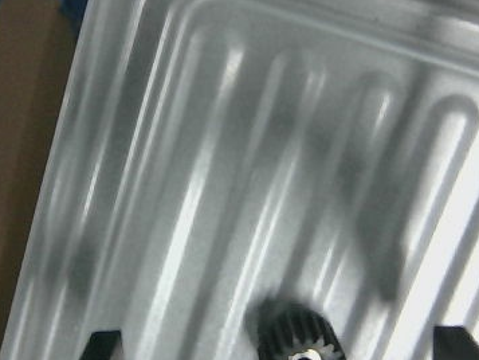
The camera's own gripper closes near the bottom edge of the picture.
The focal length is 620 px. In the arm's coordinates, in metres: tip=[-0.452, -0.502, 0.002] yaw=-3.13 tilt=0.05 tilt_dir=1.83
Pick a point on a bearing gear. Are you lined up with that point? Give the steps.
Bearing gear: at (301, 359)
Where the gripper would land: (275, 352)
Error right in the image: about 0.006 m
Error up in the image: about -0.002 m
Image right, in the arm's axes = (cos(yaw), sin(yaw)) = (cos(-3.13), sin(-3.13)) = (-1.000, -0.012)
Image up, in the arm's axes = (-sin(yaw), cos(yaw)) = (0.012, -1.000)
Move = error right * image right + error up * image up = 0.006 * (-1.000, -0.012) + (-0.002) * (0.012, -1.000) = (-0.006, 0.002) m
Goal = tip + move = (-0.452, -0.502) + (-0.006, 0.002) = (-0.458, -0.500) m
Distance to move = sqrt((-0.006)^2 + 0.002^2) = 0.006 m
Lined up (within 0.02 m)? 0.006 < 0.02, so yes
